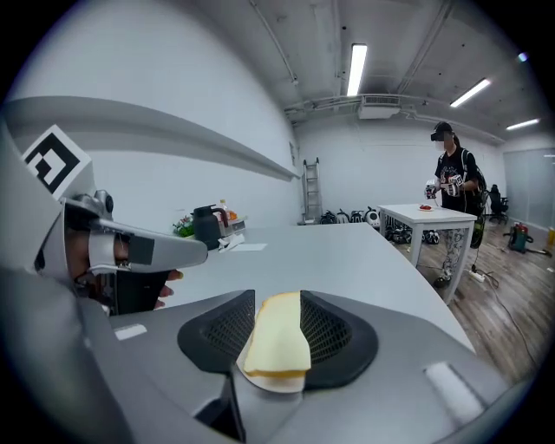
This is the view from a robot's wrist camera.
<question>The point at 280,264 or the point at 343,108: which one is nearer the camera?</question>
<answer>point at 280,264</answer>
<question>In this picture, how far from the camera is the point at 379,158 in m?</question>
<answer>2.54</answer>
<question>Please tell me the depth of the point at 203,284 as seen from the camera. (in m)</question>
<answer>0.32</answer>
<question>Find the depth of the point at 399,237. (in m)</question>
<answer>1.82</answer>
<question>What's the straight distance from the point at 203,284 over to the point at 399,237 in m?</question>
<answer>2.79</answer>
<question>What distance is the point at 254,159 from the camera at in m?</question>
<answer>1.43</answer>
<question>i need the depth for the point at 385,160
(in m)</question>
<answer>2.49</answer>
